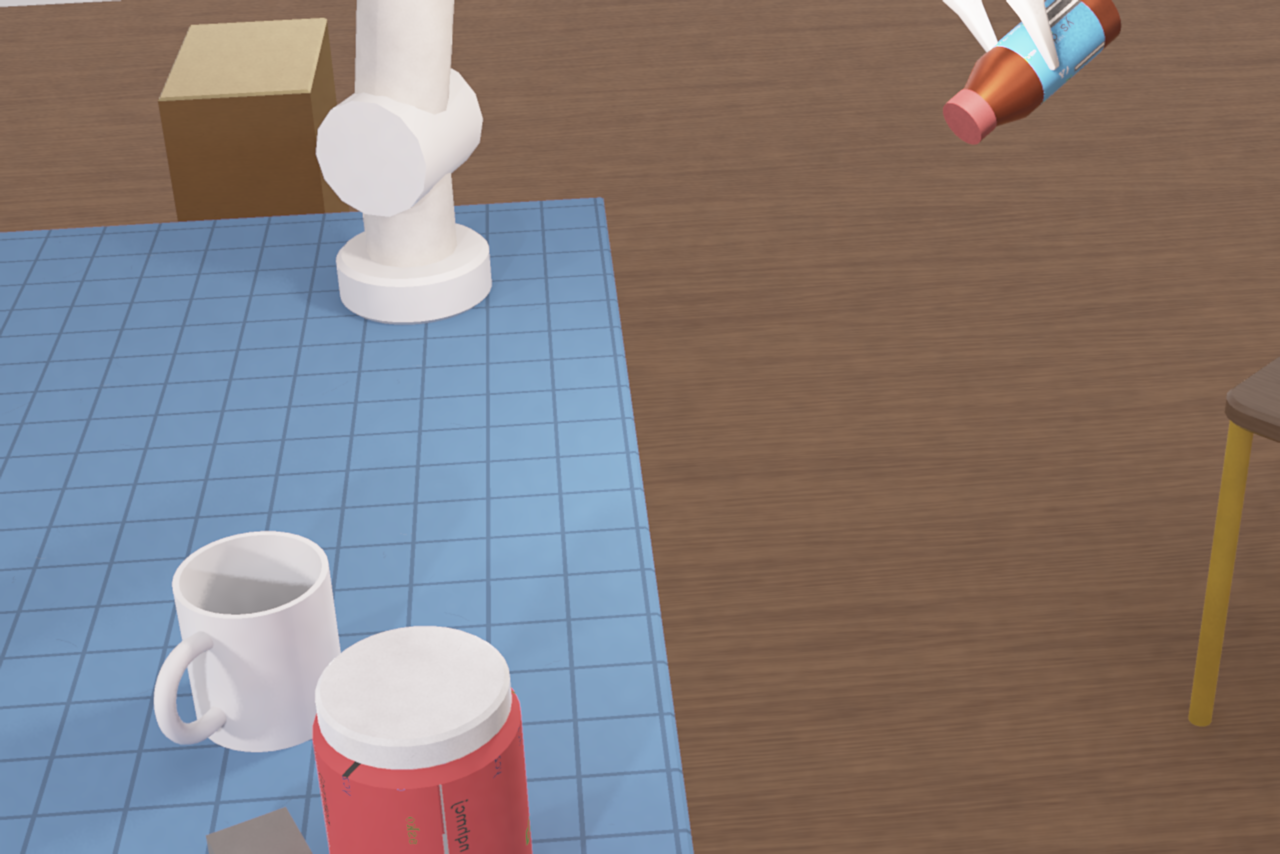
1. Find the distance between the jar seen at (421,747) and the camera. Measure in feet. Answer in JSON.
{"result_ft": 2.4}
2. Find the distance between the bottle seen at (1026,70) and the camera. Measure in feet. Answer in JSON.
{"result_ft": 3.6}
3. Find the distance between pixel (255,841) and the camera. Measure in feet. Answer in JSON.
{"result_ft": 2.7}
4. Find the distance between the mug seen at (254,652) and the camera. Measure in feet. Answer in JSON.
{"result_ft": 2.9}
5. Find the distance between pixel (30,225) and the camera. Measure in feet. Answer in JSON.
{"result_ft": 12.7}
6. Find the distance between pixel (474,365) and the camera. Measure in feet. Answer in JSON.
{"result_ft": 4.2}
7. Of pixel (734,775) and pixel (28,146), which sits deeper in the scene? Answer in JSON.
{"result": "pixel (28,146)"}
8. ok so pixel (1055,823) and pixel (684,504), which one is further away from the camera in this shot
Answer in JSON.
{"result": "pixel (684,504)"}
